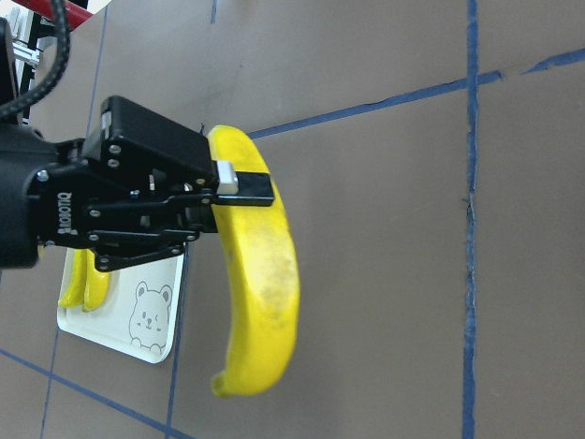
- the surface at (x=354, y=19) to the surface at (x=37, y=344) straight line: 889 millimetres
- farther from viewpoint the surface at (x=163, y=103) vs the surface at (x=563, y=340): the surface at (x=163, y=103)
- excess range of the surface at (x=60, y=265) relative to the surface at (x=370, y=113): 450 millimetres
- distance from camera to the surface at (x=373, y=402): 403 millimetres
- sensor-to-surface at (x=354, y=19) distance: 493 millimetres
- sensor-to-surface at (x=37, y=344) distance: 915 millimetres
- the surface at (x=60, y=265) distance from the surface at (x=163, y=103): 430 millimetres
